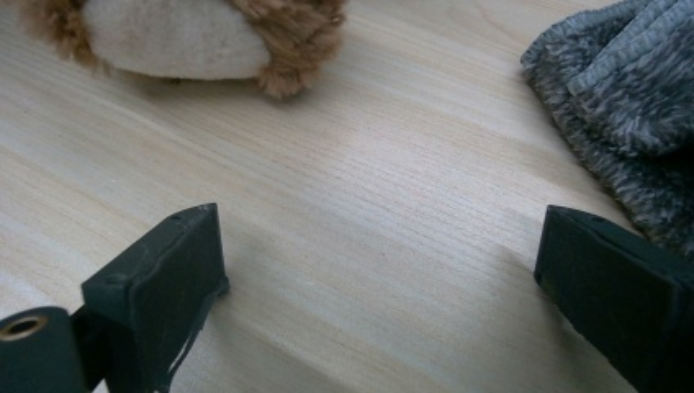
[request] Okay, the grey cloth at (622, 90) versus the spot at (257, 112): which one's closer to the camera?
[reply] The nearer one is the grey cloth at (622, 90).
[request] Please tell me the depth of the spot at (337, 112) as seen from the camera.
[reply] The depth is 0.13 metres.
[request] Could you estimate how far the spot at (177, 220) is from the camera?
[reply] About 0.07 metres.
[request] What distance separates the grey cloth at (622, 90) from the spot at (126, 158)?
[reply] Around 0.15 metres, point to point.
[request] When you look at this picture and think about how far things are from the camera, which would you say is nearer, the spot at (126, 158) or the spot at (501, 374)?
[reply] That would be the spot at (501, 374).
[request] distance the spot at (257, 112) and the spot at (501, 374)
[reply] Around 0.11 metres, point to point.
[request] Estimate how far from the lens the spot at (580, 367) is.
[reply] It's 0.09 metres away.
